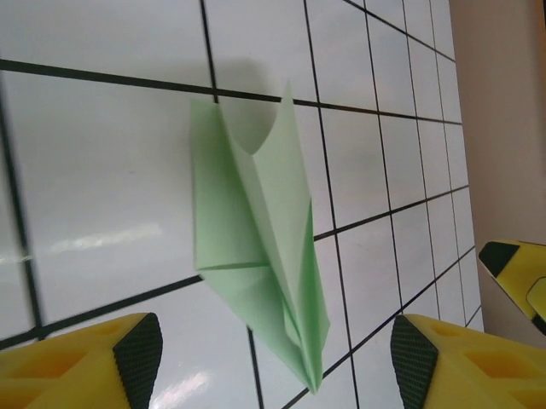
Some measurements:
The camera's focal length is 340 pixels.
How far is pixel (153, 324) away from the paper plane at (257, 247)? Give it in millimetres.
120
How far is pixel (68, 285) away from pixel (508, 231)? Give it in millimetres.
674
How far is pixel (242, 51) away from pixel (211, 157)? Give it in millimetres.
73
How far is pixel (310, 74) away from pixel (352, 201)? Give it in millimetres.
109
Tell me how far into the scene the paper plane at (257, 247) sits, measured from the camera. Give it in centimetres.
20.7
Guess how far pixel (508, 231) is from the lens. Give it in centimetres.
58.7
